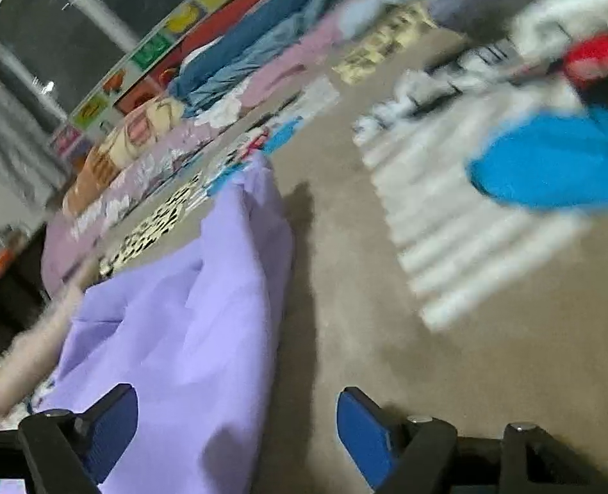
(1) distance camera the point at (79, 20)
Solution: Along the camera's viewing axis, the point at (79, 20) is 155.9 cm out.
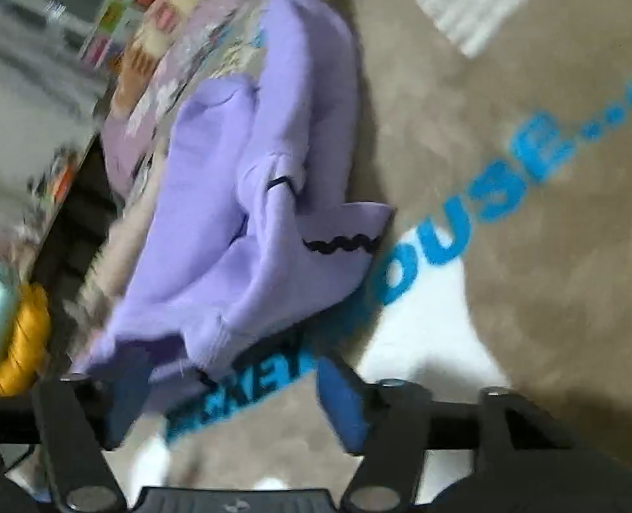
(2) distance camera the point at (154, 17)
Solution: Along the camera's viewing axis, the point at (154, 17) is 133.6 cm out.
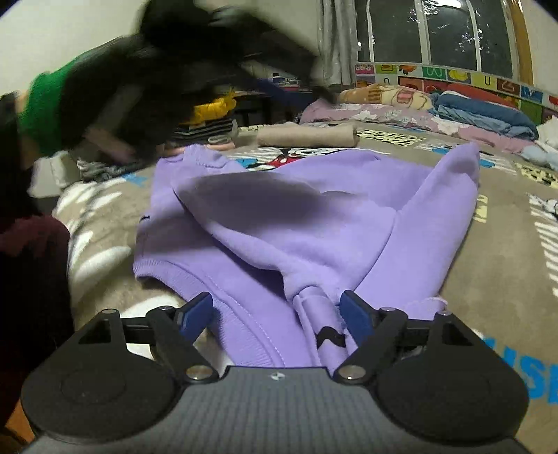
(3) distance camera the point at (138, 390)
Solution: Along the camera's viewing axis, the point at (138, 390) is 4.4 cm out.
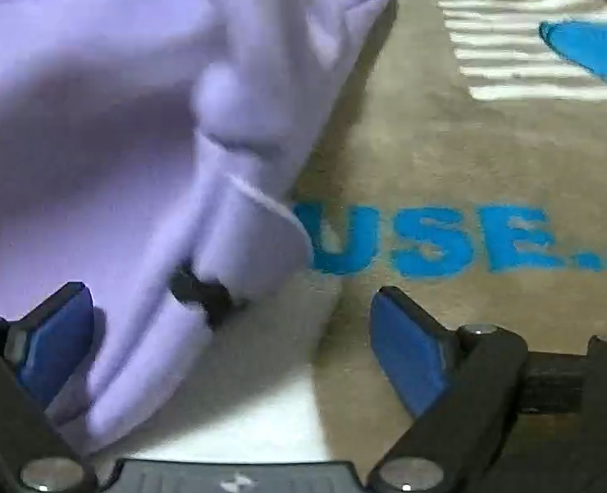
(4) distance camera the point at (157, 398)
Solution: Along the camera's viewing axis, the point at (157, 398) is 12.0 cm out.
